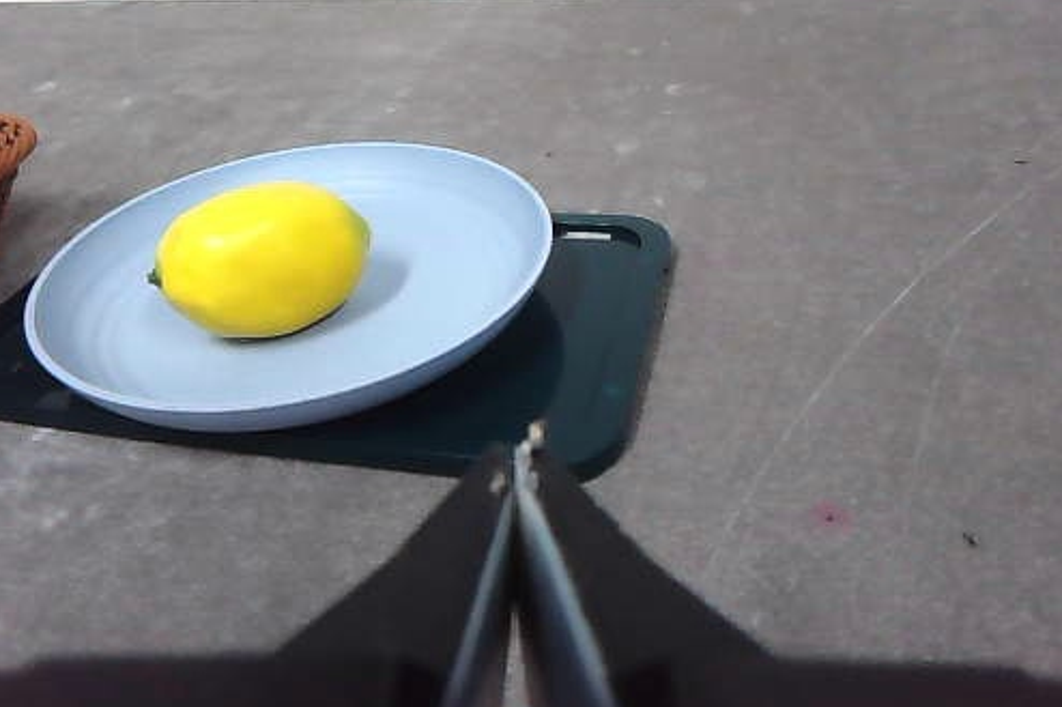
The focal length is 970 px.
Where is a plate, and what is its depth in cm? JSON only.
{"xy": [458, 226], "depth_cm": 41.5}
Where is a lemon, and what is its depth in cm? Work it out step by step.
Location: (263, 258)
Endpoints: (158, 258), (364, 258)
Apparent span = 364 - 158 = 206 px
True span ≈ 7.3 cm
Distance from the camera = focal length * true span / apparent span = 970 * 7.3 / 206 = 34.4 cm
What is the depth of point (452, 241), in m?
0.409
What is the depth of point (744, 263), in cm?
40.1
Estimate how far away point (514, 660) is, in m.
0.246
